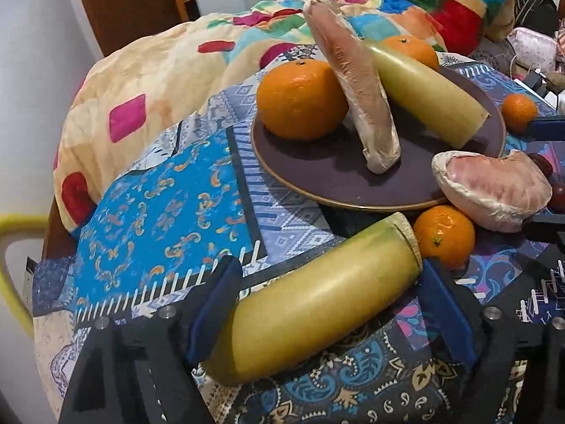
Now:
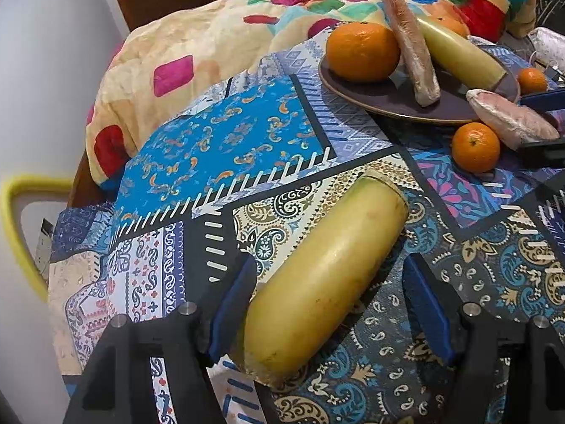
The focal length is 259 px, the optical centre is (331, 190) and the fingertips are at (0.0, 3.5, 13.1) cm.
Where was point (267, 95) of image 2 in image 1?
[200, 161]
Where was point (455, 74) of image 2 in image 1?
[421, 118]
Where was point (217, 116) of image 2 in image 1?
[151, 189]
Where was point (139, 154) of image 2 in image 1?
[88, 224]
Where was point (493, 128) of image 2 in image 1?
[466, 213]
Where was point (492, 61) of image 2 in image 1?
[469, 101]
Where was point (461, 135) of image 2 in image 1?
[422, 228]
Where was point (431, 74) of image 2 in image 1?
[388, 127]
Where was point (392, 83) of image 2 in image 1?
[347, 131]
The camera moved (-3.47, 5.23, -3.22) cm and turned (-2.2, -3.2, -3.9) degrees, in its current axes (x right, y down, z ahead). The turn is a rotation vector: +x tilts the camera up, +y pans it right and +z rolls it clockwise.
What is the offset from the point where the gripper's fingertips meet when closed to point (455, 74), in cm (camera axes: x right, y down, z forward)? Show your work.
Same point in image 1: (421, 118)
Lens distortion: too large to triangulate
Estimated depth ≈ 18.6 cm
Right of the camera ≈ 10.7 cm
Down from the camera ≈ -9.9 cm
Offset = (right, down, depth) - fingertips = (10.7, -9.9, 18.6) - (0.0, 3.5, 13.1) = (10.7, -13.4, 5.5) cm
Between the fingers? no
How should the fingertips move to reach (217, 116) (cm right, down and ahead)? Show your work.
Same point in image 1: (151, 189)
Lens distortion: too large to triangulate
Estimated depth ≈ 22.3 cm
Right of the camera ≈ -10.9 cm
Down from the camera ≈ -7.1 cm
Offset = (right, down, depth) - fingertips = (-10.9, -7.1, 22.3) - (0.0, 3.5, 13.1) = (-10.9, -10.6, 9.2) cm
Between the fingers? no
